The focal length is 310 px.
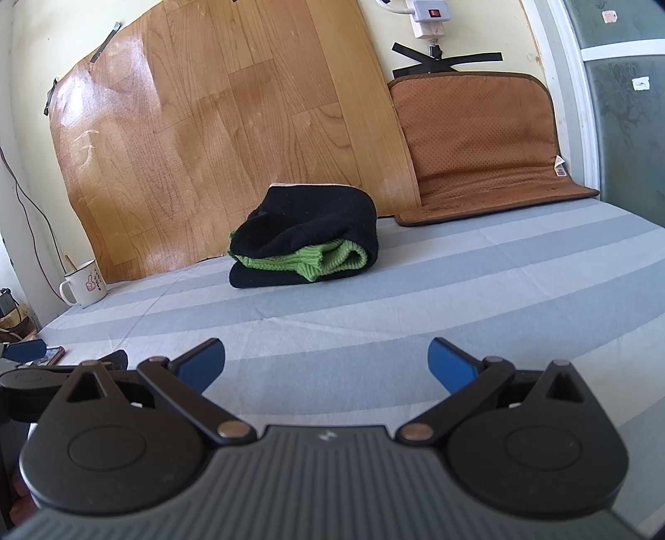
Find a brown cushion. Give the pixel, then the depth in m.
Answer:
[482,146], 0.483 m

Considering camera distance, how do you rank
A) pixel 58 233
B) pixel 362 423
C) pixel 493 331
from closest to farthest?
pixel 362 423
pixel 493 331
pixel 58 233

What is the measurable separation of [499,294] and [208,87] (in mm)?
573

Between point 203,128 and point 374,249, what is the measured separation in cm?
42.6

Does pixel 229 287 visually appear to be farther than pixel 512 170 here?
No

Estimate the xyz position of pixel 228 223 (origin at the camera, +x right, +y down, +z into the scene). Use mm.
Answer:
(-191, -84, 595)

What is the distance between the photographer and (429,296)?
0.851 feet

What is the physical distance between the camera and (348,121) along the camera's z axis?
1.644 feet

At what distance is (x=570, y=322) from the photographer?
0.168 m

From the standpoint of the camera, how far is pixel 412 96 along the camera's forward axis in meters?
0.469

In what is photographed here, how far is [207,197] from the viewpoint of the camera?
580mm

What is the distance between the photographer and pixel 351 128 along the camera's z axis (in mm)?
505

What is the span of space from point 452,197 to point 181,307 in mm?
469

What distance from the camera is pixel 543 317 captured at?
0.184 m

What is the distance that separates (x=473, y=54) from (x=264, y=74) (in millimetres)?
398

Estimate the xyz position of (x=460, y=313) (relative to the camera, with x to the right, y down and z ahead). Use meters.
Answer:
(0.107, 0.038, 0.224)

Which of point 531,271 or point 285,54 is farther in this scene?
point 285,54

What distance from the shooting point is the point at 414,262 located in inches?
12.90
